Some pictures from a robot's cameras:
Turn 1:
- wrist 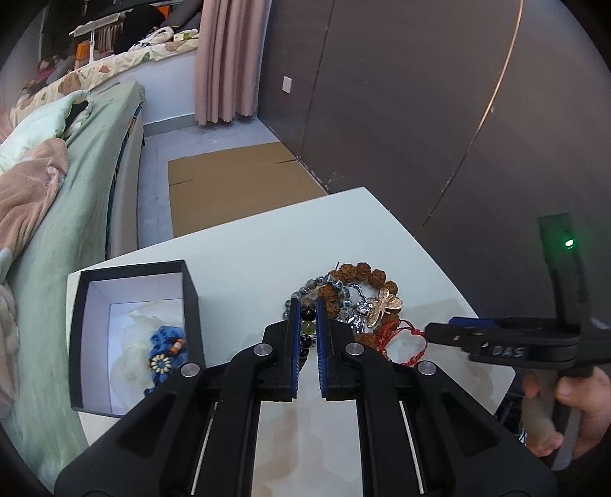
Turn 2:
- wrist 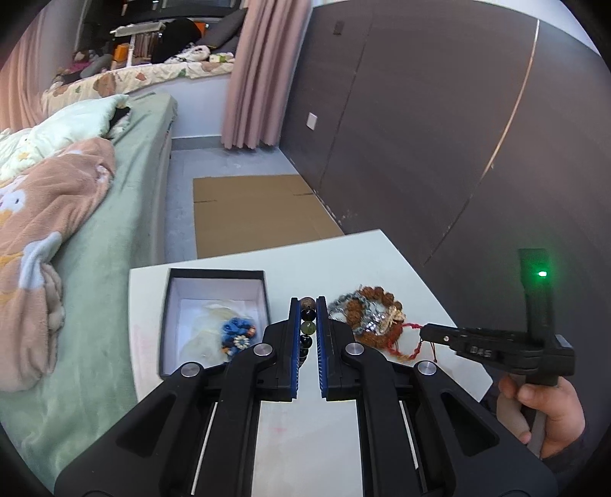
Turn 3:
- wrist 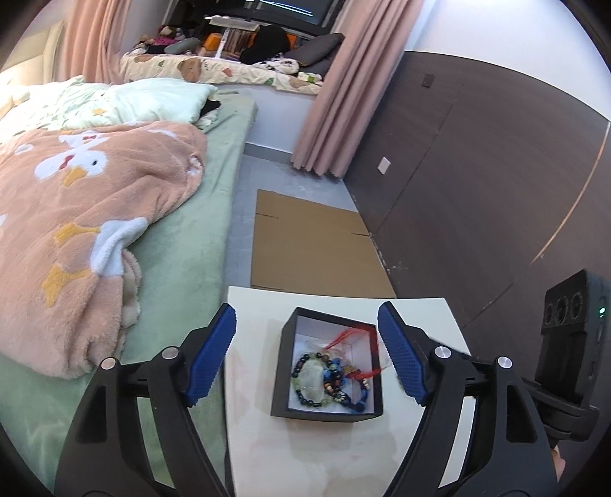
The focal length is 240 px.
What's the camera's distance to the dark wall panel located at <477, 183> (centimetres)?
71.0 centimeters
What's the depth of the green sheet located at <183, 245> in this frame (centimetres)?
32.6 centimeters
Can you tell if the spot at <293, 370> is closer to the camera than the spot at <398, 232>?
yes
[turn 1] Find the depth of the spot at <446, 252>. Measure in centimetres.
60.8 centimeters
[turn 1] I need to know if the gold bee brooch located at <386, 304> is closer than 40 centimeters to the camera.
yes
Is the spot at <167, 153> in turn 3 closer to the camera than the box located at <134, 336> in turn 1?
no
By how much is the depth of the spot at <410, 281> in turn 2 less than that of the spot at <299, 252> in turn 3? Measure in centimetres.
70.9 centimeters
